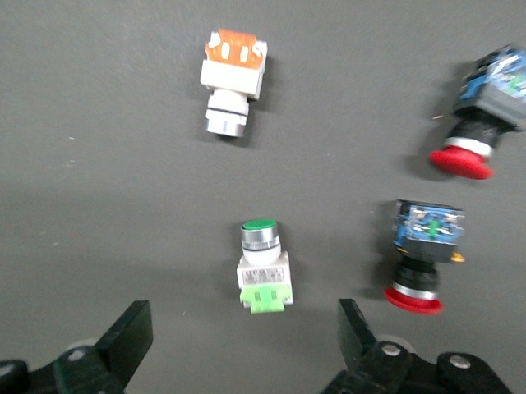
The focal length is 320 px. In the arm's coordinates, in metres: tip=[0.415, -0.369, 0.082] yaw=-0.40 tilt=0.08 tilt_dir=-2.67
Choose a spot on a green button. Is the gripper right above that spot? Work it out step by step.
Green button: at (260, 223)
Going straight down, the gripper lands at: (255, 276)
Offset right in the picture ~ 0.004 m
Offset up in the picture ~ 0.034 m
Picture right, in the arm's axes = (cos(yaw), sin(yaw)) = (cos(-0.40), sin(-0.40)) = (0.921, -0.389)
Picture up, in the arm's axes = (-sin(yaw), cos(yaw)) = (0.389, 0.921)
Move = offset right * picture right + offset up * picture up = 0.004 * (0.921, -0.389) + 0.034 * (0.389, 0.921) = (0.017, 0.030) m
New position = tip + move = (0.415, -0.369) + (0.017, 0.030) = (0.432, -0.339) m
Length of the move = sqrt(0.017**2 + 0.030**2) = 0.034 m
Lined up (within 0.02 m)? 0.034 >= 0.02, so no
